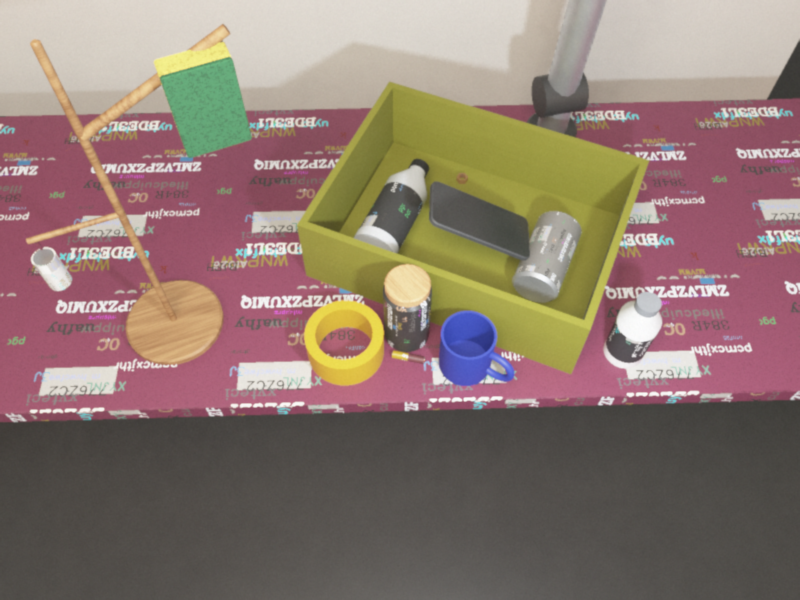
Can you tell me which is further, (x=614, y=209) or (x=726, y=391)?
(x=614, y=209)

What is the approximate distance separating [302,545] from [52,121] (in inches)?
41.06

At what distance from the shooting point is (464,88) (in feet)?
4.786

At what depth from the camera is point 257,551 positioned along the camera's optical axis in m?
1.712

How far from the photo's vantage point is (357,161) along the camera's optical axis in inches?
43.16

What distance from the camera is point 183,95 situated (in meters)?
0.711

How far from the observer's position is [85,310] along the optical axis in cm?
106.1

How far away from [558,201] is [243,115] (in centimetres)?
57.2

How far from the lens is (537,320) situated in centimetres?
93.6

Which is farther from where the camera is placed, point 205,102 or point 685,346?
point 685,346

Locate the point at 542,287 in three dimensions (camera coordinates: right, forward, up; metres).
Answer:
(0.195, 1.024, 0.017)

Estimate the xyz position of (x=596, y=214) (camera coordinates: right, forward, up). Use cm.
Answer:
(30.1, 114.8, 13.1)

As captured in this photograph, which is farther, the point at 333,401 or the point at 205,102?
the point at 333,401

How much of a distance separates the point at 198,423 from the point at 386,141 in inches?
39.79

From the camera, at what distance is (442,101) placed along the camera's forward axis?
111.3cm

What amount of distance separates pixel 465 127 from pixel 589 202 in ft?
0.732

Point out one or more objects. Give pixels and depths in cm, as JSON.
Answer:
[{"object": "jar", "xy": [407, 307], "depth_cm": 92.8}, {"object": "phone", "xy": [478, 221], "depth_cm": 101.3}]

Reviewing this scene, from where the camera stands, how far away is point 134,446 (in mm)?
1846
